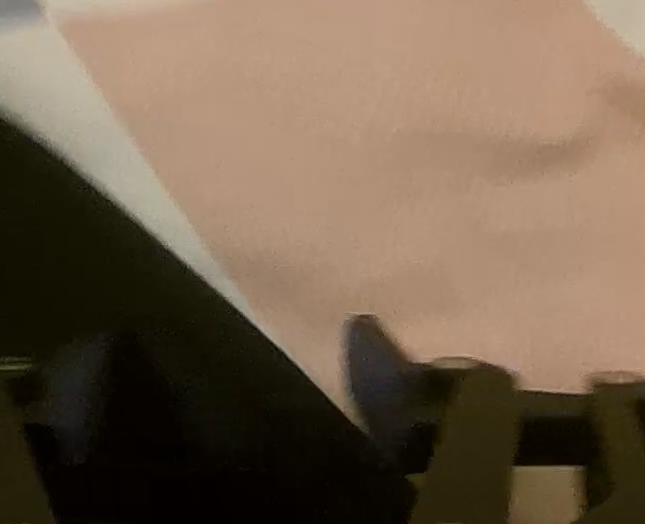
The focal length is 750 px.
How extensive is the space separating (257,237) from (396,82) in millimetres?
52

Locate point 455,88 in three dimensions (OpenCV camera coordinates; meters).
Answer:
(0.034, -0.043, 0.184)

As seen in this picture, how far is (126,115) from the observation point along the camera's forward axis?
18.2cm

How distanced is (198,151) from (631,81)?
115mm

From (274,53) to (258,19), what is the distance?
0.036 ft

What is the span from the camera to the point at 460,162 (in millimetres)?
182

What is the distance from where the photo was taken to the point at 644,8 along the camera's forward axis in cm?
18.7

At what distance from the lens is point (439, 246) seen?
0.180m

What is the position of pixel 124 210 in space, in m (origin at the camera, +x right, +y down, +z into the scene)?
(-0.046, -0.012, 0.171)

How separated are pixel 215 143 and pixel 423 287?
0.062m

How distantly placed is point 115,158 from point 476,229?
0.297 feet

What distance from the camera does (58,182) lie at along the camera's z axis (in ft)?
0.534

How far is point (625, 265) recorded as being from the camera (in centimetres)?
17.7

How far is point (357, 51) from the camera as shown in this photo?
18.6 centimetres

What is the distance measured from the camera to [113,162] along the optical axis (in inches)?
7.01

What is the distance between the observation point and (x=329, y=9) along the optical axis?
0.188 meters

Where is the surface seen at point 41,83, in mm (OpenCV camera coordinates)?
(-74, -46, 183)
